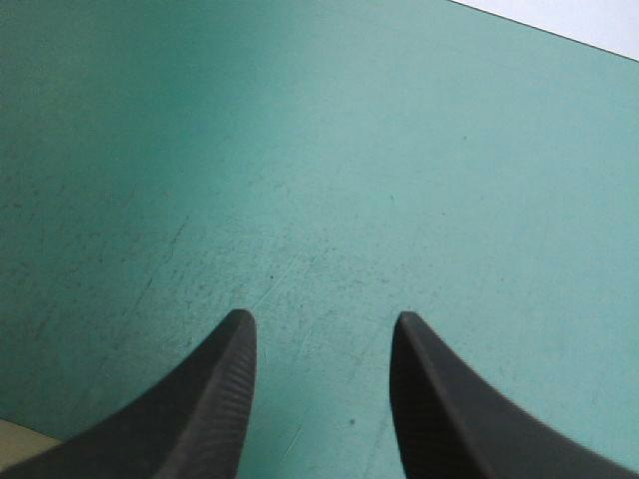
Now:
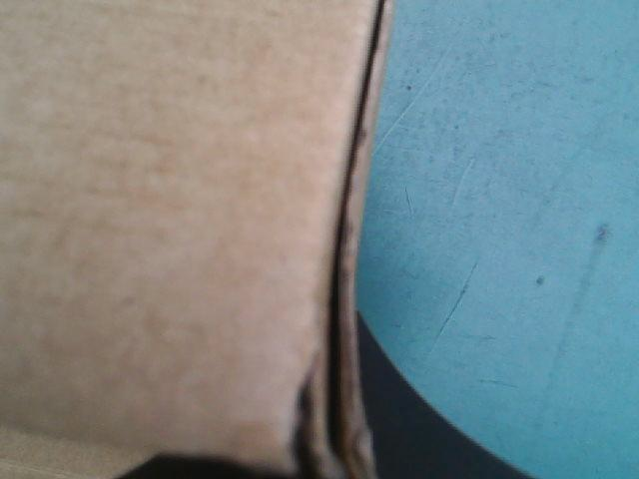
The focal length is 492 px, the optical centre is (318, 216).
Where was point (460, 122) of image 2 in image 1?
[304, 303]
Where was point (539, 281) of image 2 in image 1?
[352, 422]
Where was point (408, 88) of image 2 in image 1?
[271, 277]
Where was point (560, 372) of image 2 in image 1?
out of view
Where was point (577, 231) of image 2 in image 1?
[378, 384]
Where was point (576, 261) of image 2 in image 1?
[377, 407]
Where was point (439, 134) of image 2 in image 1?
[290, 310]
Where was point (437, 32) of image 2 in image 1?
[292, 242]
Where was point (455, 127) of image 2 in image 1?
[301, 306]
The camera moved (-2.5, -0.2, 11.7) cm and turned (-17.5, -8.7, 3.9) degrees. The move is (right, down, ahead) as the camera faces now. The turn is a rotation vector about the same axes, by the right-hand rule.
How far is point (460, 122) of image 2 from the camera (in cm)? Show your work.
Match in image 1: (304, 303)
Lens distortion: small
Without the rotation = (304, 303) rotated by (17.5, 8.7, -3.9) degrees = (380, 150)
Disparity in x = 380 − 460 = -80 px
Pixels from centre = 380 − 318 = 62 px
Depth = (focal length × move right − pixels from centre × move ahead) ÷ disparity = (492 × (-2.5) − 62 × 11.7) ÷ (-80) = (-1230 − 725.4) ÷ (-80) = -1955.4 ÷ (-80) = 24.4 cm
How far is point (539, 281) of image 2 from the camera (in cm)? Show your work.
Match in image 1: (352, 422)
Lens distortion: small
Without the rotation = (352, 422) rotated by (17.5, 8.7, -3.9) degrees = (432, 258)
Disparity in x = 432 − 539 = -107 px
Pixels from centre = 432 − 318 = 114 px
Depth = (focal length × move right − pixels from centre × move ahead) ÷ disparity = (492 × (-2.5) − 114 × 11.7) ÷ (-107) = (-1230 − 1333.8) ÷ (-107) = -2563.8 ÷ (-107) = 24.0 cm
